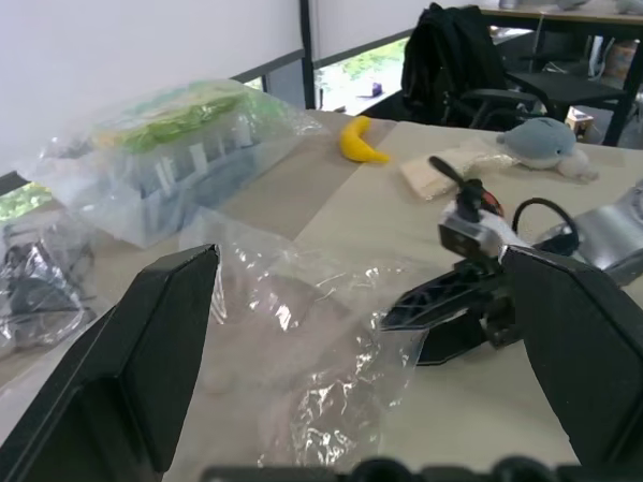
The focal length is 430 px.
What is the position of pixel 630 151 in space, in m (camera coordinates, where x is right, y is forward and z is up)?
(0.454, 0.608, 0.131)

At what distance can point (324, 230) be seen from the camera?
48.8cm

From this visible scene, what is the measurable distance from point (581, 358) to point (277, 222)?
0.451 metres

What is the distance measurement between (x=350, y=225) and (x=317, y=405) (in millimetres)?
233

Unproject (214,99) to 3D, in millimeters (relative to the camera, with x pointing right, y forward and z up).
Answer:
(-139, 544, 183)

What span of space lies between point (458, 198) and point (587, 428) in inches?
9.89

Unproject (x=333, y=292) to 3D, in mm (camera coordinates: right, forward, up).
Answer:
(10, 388, -48)

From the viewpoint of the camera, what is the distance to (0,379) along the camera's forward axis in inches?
13.48

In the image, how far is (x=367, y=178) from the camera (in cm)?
58.3

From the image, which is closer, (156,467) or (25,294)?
(156,467)

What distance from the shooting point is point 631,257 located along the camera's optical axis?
27.4 cm

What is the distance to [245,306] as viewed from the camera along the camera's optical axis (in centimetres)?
36.3

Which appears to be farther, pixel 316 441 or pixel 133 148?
pixel 133 148

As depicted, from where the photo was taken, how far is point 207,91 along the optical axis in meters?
0.568

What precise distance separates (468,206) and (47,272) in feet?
1.185

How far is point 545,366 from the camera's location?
0.268 ft

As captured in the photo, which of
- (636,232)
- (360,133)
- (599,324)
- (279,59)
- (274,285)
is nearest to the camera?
(599,324)

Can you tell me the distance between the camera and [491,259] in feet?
0.967

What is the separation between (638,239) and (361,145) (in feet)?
1.322

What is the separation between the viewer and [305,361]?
336mm

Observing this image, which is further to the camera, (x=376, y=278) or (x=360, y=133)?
(x=360, y=133)

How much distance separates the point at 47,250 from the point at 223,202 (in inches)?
8.40

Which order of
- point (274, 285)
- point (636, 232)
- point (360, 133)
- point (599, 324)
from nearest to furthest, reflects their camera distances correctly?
point (599, 324), point (636, 232), point (274, 285), point (360, 133)
